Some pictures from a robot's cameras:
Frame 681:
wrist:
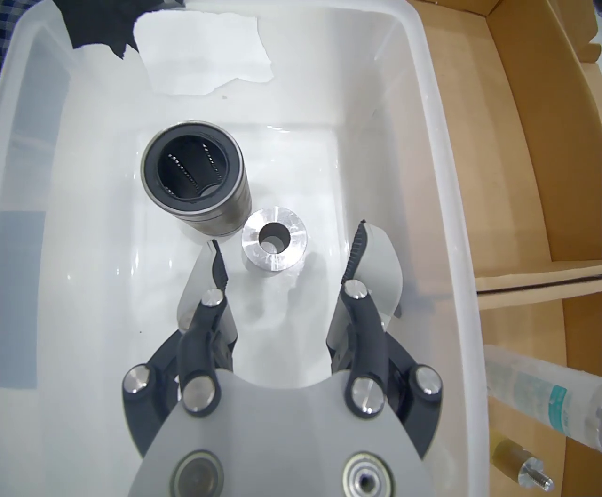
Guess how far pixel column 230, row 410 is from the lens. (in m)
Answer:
0.053 m.
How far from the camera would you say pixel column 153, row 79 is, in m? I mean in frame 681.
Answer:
0.138 m.
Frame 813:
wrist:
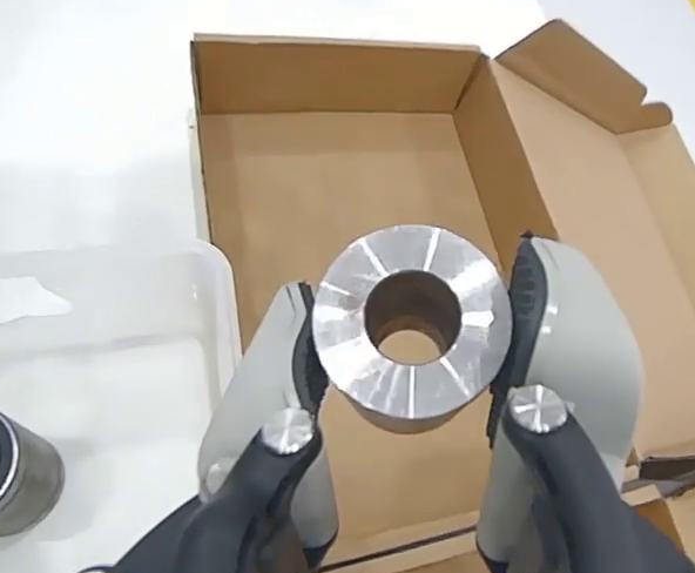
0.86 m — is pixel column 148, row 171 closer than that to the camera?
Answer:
Yes.
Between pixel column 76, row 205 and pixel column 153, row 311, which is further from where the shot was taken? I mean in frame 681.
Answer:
Pixel column 153, row 311.
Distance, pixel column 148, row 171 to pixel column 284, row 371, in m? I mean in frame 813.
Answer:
0.334 m.
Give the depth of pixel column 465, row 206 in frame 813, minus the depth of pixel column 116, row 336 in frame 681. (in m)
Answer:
0.272 m.
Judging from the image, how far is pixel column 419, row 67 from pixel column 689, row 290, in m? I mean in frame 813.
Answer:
0.297 m.
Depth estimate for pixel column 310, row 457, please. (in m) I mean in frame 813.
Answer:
0.088 m.
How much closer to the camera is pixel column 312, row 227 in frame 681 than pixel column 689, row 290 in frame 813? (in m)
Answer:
0.263 m.
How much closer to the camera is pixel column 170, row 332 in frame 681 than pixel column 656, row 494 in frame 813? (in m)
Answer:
0.122 m.
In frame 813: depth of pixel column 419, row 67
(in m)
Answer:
0.411 m.
